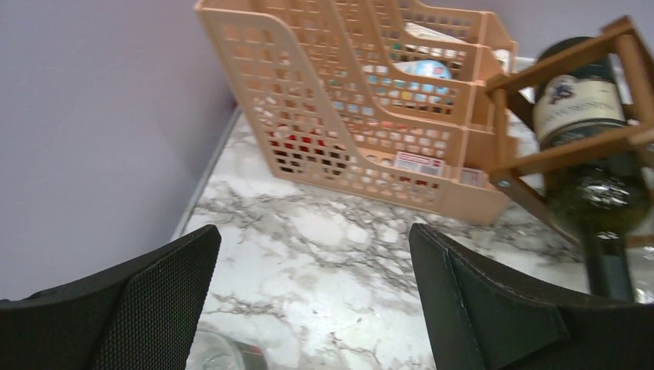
Guess how far the spot at pixel (224, 322) is from the lens.
418 millimeters.
Need depth of the wine rack seen at (571, 151) from the camera.
261 millimeters.
how about the file tray seen at (347, 100), is it farther than 950 millimeters from the camera
No.
I'm checking: the spot at pixel (502, 121) further than 180 millimeters from the camera?
Yes.
Determine whether the spot at pixel (372, 280) is positioned farther from the camera than the spot at pixel (502, 67).
No.
Of the spot at pixel (65, 138) and the spot at pixel (351, 110), which one is farther from the camera?
The spot at pixel (351, 110).
